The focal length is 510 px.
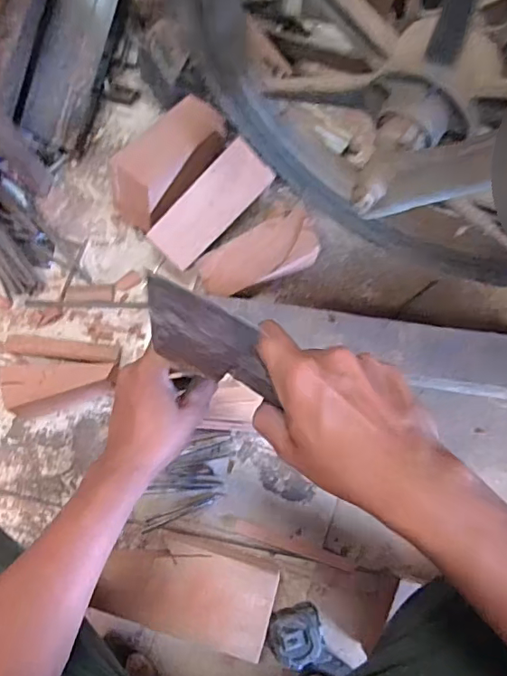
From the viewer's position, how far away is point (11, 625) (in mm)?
296

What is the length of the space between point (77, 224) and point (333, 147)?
0.37 metres

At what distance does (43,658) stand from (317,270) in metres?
0.58

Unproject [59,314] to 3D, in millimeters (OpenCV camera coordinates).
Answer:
(-275, -31, 715)

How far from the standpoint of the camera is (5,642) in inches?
11.41

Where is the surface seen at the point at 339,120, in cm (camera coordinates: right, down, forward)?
(11.8, -29.9, 78.4)

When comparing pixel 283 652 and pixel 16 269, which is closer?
pixel 283 652

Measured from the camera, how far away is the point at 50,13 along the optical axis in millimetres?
715

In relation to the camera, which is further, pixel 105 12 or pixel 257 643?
pixel 105 12

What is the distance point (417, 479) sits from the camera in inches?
10.29

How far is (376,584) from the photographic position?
2.032 feet

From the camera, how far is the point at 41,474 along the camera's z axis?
0.66 m

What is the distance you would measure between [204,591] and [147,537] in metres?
0.12

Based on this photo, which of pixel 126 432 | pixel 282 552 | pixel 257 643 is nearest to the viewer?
pixel 126 432

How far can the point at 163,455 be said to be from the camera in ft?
1.32

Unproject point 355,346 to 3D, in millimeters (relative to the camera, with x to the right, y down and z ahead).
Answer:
(129, 15, 668)

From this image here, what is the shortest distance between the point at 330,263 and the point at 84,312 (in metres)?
0.35

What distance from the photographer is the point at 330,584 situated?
2.048 ft

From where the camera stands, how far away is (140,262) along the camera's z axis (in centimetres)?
73.1

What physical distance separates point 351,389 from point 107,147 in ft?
2.12

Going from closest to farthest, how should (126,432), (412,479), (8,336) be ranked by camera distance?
(412,479) → (126,432) → (8,336)

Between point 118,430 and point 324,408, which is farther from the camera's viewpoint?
point 118,430

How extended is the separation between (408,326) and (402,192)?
0.23 m
